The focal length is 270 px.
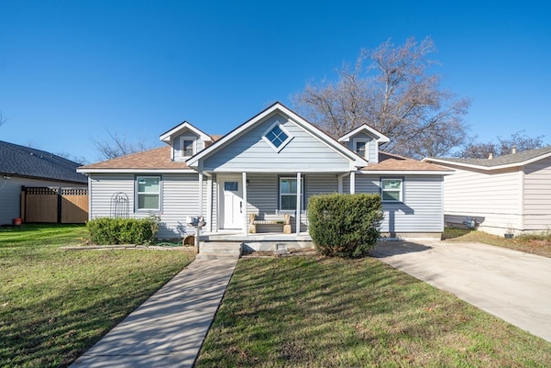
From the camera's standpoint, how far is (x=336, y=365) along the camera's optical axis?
2.73 metres

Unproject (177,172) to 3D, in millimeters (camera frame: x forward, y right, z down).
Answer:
(10463, -3859, -467)

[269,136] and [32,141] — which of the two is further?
[32,141]

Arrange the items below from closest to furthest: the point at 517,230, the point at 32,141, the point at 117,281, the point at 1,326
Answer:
the point at 1,326, the point at 117,281, the point at 517,230, the point at 32,141

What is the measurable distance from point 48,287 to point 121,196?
606cm

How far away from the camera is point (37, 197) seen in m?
15.5

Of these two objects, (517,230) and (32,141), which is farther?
(32,141)

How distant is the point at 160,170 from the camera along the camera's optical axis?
10.5m

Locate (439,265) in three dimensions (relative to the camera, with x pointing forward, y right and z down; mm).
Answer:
(6949, 4330, 2153)

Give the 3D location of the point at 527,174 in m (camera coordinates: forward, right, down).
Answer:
(11.12, 10.64, -0.38)

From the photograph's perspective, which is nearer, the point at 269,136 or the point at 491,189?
the point at 269,136

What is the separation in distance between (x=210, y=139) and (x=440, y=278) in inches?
350

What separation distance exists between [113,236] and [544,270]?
12.7 metres

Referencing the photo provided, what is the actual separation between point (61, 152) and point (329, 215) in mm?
55066

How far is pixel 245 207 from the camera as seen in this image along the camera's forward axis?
29.7 feet

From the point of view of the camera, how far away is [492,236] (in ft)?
39.1

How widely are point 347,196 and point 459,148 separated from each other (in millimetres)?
30340

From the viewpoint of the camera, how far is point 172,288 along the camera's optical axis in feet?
16.8

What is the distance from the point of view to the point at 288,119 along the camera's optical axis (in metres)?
9.54

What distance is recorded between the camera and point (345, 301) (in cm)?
447

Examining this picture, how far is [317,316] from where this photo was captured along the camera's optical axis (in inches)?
153

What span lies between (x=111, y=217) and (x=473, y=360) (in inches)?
458

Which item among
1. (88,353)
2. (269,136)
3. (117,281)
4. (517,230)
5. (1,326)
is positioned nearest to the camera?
(88,353)
